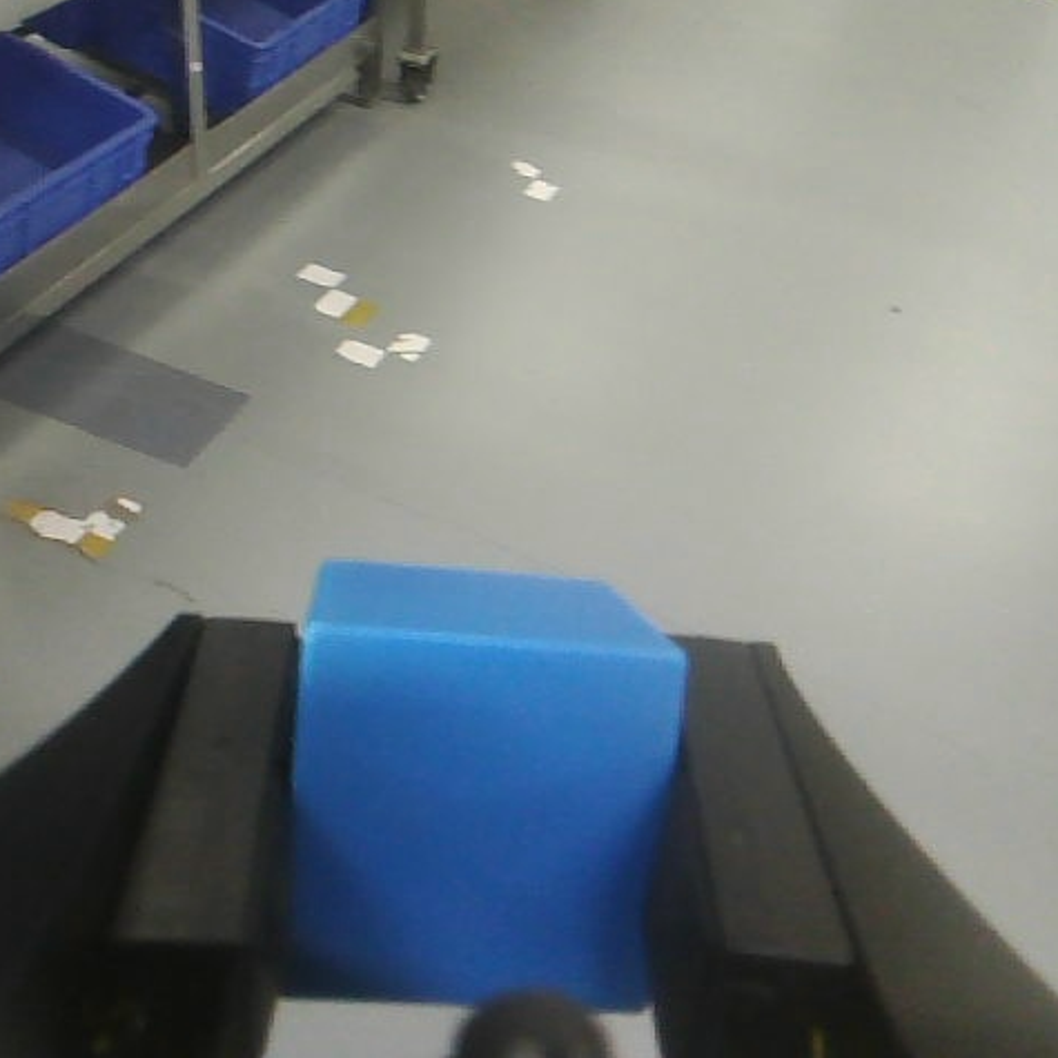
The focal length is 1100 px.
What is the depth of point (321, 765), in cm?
10.1
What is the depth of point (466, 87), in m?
2.286
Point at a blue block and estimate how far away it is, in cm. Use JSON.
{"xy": [491, 718], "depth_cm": 10.1}
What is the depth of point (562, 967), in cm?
11.0
